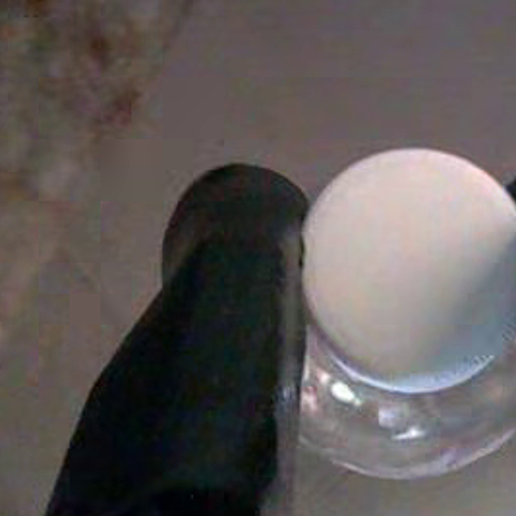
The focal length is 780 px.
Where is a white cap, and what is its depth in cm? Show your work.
Location: (414, 236)
Opposite edges: (416, 149), (416, 391)
Span in the image = 391 - 149 = 242 px
True span ≈ 2.7 cm
Distance from the camera = focal length · true span / span in the image = 780 · 2.7 / 242 = 8.7 cm
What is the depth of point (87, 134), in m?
0.706
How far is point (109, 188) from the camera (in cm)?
70.6
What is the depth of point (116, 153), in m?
0.703
